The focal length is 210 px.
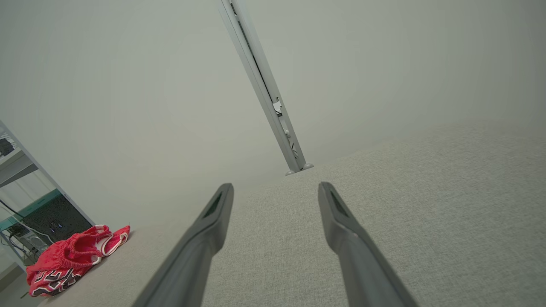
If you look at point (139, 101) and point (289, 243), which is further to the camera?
point (139, 101)

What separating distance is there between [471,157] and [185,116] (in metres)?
0.736

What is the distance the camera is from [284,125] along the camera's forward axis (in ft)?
2.368

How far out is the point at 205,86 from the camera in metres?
0.680

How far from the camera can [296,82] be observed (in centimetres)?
66.1

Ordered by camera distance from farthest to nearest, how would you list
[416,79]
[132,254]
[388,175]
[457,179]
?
[416,79] → [132,254] → [388,175] → [457,179]

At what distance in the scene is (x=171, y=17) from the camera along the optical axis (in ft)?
1.985

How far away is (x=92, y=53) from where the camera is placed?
0.660 m

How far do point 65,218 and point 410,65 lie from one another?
6.886 ft

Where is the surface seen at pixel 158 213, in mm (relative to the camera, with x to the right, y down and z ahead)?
(-491, 268, 915)

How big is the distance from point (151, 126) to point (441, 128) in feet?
2.748

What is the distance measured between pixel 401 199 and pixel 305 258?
5.81 inches

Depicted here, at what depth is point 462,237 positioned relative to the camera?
19.9 centimetres

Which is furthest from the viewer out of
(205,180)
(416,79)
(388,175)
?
(205,180)

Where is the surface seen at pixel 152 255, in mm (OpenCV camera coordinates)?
(-226, 196, 398)

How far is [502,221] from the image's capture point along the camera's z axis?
196mm

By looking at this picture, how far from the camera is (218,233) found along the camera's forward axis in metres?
0.083

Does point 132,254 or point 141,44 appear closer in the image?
point 132,254

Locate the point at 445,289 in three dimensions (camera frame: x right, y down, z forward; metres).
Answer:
(0.144, 0.114, 0.168)

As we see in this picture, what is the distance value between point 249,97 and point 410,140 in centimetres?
46.6

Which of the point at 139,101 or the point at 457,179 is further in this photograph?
the point at 139,101

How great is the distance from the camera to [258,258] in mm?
278

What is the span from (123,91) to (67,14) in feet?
0.880
